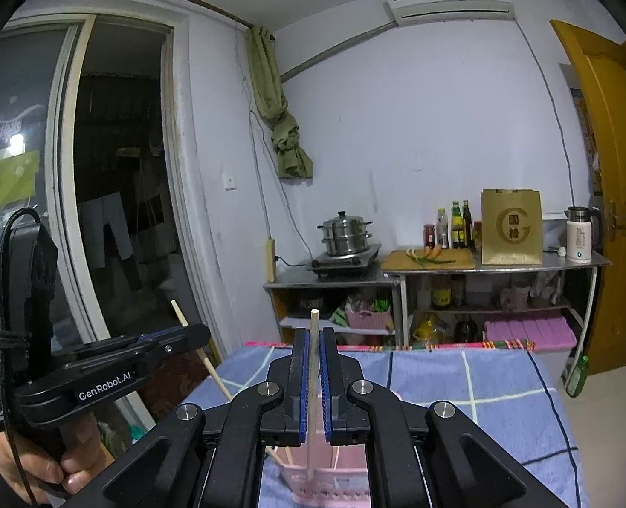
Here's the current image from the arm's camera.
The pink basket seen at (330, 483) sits 0.21 meters from the camera.
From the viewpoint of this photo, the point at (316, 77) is 1.49 meters away.
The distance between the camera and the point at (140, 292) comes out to 2.76 meters.
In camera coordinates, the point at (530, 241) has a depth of 0.81 meters.
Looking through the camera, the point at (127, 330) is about 2.51 meters away.
